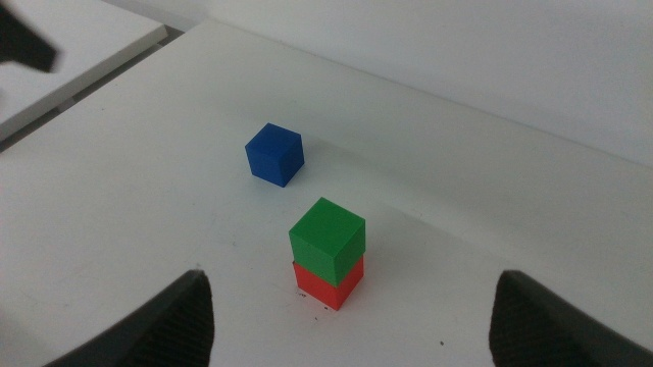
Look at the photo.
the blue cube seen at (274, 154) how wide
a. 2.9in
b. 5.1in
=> a.
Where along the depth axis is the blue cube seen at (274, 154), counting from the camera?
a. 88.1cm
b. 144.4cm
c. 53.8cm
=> c.
